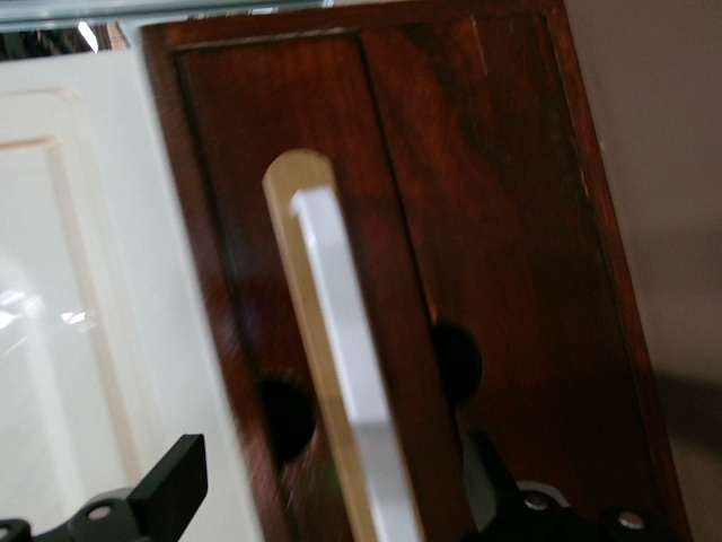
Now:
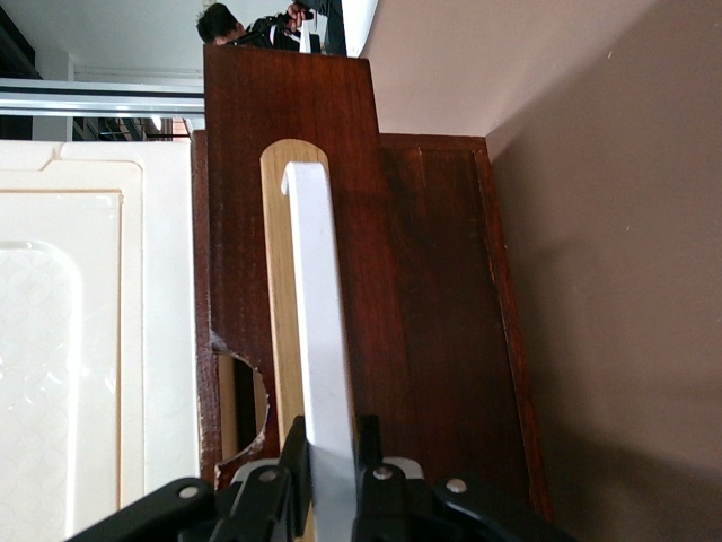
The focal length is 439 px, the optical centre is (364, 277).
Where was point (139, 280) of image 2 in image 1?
[113, 266]
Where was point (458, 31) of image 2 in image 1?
out of view
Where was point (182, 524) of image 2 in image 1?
on the gripper
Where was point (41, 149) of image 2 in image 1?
out of view
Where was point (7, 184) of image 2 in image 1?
out of view
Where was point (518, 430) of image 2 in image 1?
[628, 381]
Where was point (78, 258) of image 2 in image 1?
[15, 246]
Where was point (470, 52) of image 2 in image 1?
out of view
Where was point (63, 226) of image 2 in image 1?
out of view
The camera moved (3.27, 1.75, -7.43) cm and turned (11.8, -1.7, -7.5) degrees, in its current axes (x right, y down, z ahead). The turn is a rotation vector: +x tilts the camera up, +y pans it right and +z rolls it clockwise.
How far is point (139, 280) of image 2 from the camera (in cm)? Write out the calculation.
In image 1: (113, 266)
Lens distortion: small
Corrected for the turn = (113, 266) rotated by (-11.8, 1.7, 7.5) degrees = (126, 325)
Disparity in y = 325 - 280 = 45 px
Pixels from centre = 325 - 277 = 48 px
Depth = (focal length · move down - pixels from centre · move ahead) / disparity = (439 · 1.75 - 48 · (-7.43)) / 45 = (768.25 - (-356.64)) / 45 = 1124.89 / 45 = 25.0 cm
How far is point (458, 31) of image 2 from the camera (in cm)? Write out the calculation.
In image 1: out of view, so can't triangulate
Estimated depth ≈ 33.1 cm
